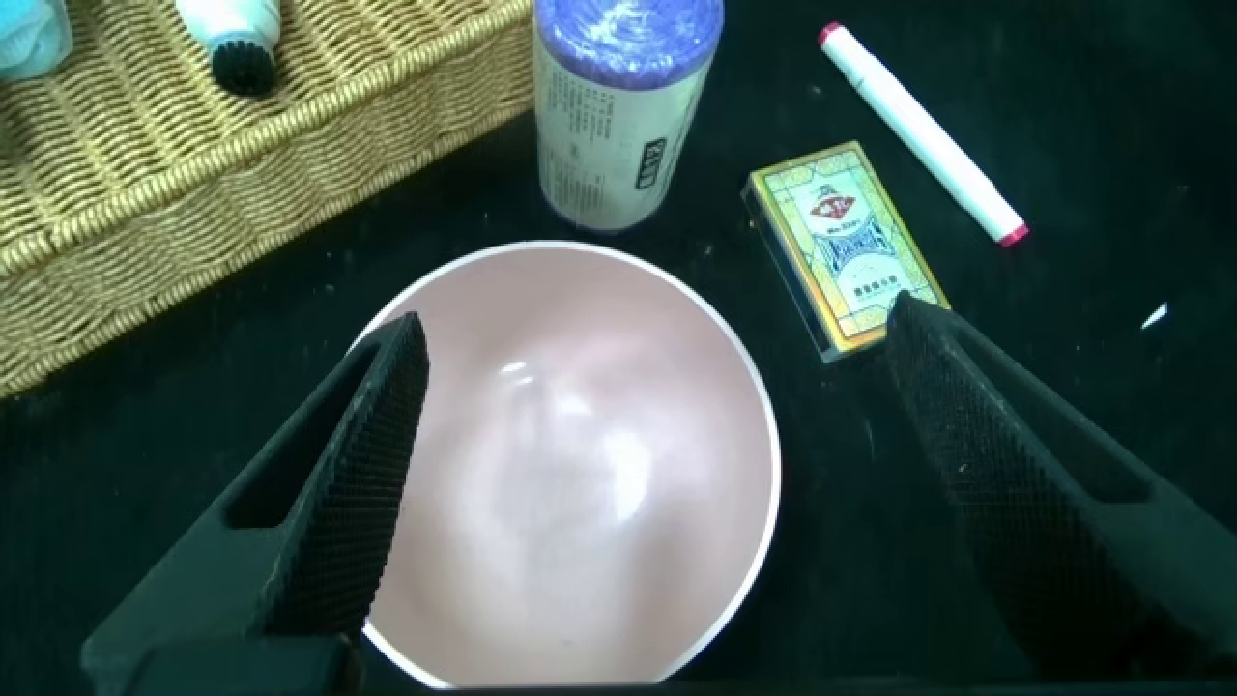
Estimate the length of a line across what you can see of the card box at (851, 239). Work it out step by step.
Real span ≈ 6.6 cm
Endpoints: (781, 275), (900, 215)
Apparent span = √((900 − 781)² + (275 − 215)²) = 133 px
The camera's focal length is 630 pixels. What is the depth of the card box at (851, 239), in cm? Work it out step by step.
Depth = focal length × real span ÷ apparent span = 630 × 6.6 ÷ 133 = 31.3 cm
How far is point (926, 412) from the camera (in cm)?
10.5
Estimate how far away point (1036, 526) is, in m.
0.080
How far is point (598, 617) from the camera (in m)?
0.233
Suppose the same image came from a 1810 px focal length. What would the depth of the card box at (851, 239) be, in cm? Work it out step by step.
Depth = focal length × real span ÷ apparent span = 1810 × 6.6 ÷ 133 = 89.8 cm
